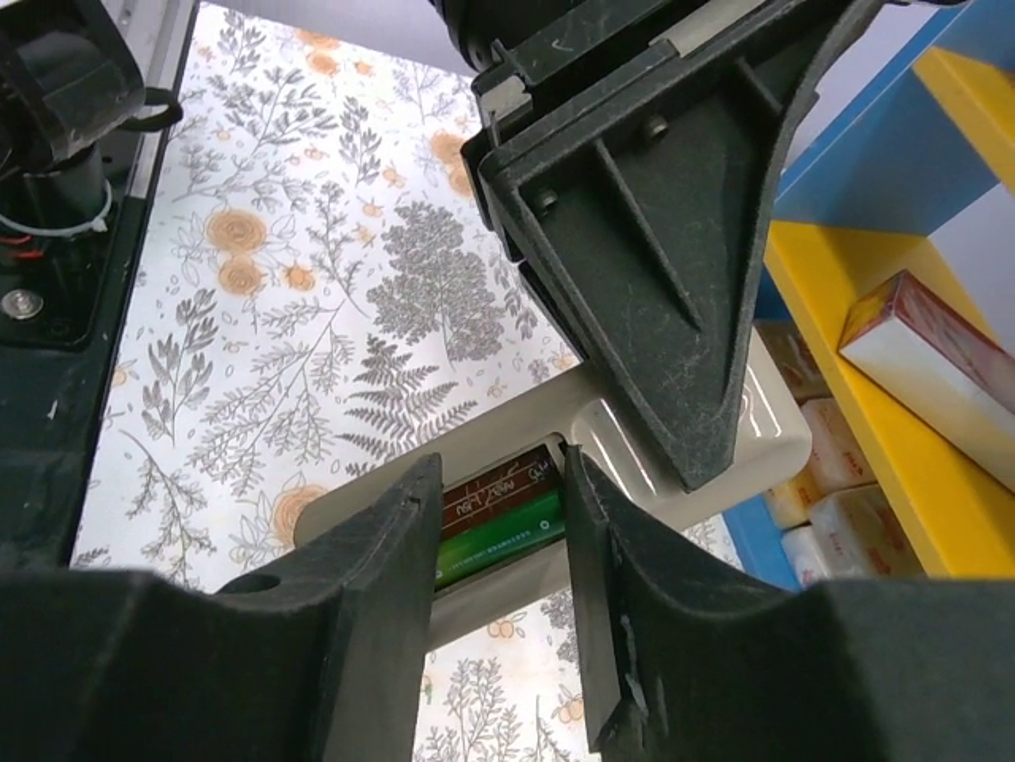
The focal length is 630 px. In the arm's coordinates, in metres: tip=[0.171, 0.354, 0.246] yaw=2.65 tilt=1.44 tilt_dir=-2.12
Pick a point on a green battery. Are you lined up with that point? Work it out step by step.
Green battery: pixel (533, 524)
Spot straight below the gripper: (499, 471)
Error right in the picture ≈ 0.009 m
Error up in the picture ≈ -0.012 m
Picture right, in the arm's axes = (cos(yaw), sin(yaw)) = (cos(2.65), sin(2.65)) = (-0.882, 0.472)
Picture up, in the arm's axes = (-sin(yaw), cos(yaw)) = (-0.472, -0.882)
Move = error right × picture right + error up × picture up = 0.009 × (-0.882, 0.472) + (-0.012) × (-0.472, -0.882) = (-0.002, 0.015) m
Target = tip + move = (0.171, 0.354) + (-0.002, 0.015) = (0.169, 0.369) m
Distance to move = √((-0.002)² + 0.015²) = 0.015 m
Lined up (within 0.02 m)? 0.015 < 0.02, so yes
